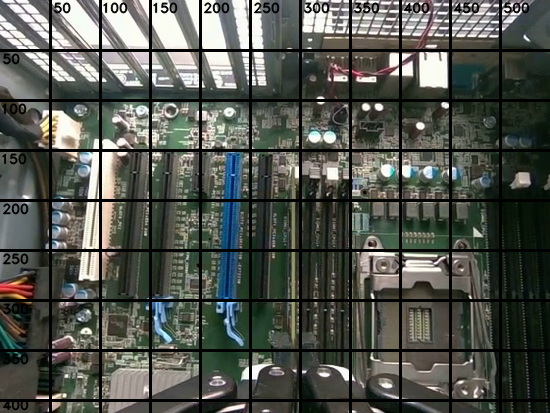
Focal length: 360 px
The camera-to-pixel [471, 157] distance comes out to 229 millimetres.
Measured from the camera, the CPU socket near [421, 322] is 212 millimetres away.
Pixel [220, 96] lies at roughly 237 millimetres from the camera.
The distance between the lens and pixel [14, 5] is 159 millimetres.
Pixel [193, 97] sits 238 millimetres from the camera.
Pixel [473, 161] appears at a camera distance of 228 millimetres.
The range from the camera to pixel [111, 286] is 219 millimetres.
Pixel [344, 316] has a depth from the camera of 212 millimetres.
